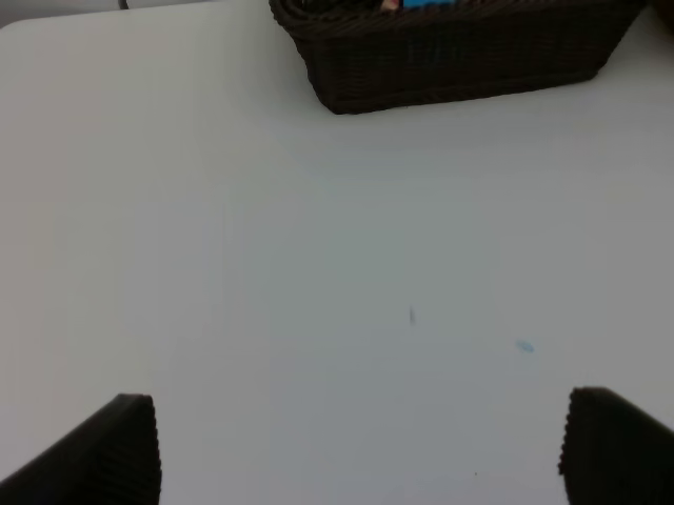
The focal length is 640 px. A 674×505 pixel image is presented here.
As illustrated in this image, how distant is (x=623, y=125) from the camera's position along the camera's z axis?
1.555ft

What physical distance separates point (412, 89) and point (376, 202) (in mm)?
101

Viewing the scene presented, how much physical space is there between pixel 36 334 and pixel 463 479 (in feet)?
0.867

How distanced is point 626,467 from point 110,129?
19.07 inches

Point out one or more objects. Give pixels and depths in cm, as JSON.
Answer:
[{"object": "dark basket", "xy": [463, 63], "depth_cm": 46.2}]

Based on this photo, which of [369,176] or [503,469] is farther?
[369,176]

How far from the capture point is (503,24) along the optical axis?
1.418ft

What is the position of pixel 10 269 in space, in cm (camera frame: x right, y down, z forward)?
(-21.9, 0.9, 42.4)

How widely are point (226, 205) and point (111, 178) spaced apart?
0.309ft

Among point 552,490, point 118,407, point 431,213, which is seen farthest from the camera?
point 431,213

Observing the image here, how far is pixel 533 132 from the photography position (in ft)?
1.560

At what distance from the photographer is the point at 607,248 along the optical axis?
1.328 feet

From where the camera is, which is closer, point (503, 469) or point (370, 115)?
point (503, 469)

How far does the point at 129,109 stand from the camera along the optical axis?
520 millimetres

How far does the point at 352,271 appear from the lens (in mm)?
407

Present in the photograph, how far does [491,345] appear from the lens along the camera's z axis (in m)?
0.367

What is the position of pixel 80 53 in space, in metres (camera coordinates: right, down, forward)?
(-0.232, -0.179, 0.570)

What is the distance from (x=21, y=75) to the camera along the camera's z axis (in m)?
0.555
